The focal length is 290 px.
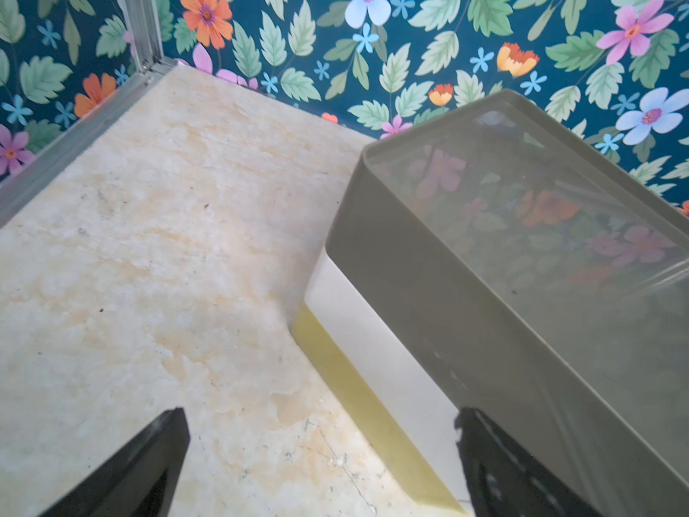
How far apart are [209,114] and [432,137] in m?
0.411

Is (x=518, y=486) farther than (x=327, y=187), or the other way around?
(x=327, y=187)

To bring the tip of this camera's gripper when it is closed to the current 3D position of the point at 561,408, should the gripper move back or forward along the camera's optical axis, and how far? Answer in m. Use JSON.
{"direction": "forward", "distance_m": 0.024}

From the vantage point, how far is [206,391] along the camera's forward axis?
254 mm

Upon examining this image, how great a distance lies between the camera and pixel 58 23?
14.19 inches

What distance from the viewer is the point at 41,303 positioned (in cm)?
24.8

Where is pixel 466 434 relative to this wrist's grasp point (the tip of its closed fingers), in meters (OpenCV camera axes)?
(0.045, 0.002, 0.000)

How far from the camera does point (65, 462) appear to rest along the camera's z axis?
20.2cm

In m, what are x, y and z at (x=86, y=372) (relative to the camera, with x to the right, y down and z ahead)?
(-0.223, 0.092, 0.233)

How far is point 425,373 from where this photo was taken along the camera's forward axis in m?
0.170

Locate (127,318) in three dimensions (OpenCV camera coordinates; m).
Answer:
(-0.210, 0.054, 0.264)

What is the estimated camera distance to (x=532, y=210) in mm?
175

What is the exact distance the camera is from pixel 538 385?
0.398 feet

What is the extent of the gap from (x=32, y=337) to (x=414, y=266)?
32.7 cm

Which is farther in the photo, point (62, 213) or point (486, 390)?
point (62, 213)

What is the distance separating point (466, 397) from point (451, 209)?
9.2 cm

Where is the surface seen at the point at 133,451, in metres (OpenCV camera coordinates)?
(-0.047, 0.040, 0.061)

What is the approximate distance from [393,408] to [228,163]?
364 millimetres

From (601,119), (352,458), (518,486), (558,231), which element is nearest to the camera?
(518,486)

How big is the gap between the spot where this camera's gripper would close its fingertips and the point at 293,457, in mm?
196

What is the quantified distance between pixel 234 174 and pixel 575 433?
1.361 ft

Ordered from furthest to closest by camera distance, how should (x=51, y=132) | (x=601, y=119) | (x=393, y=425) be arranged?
(x=601, y=119) > (x=51, y=132) > (x=393, y=425)

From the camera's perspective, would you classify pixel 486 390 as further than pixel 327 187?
No

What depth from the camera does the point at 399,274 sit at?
15.3 cm

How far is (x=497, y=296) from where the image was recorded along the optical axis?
0.391 ft

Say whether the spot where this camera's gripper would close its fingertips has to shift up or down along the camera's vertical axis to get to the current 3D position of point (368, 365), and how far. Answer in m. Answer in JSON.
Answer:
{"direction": "down", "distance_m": 0.023}

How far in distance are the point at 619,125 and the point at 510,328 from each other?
2.061ft
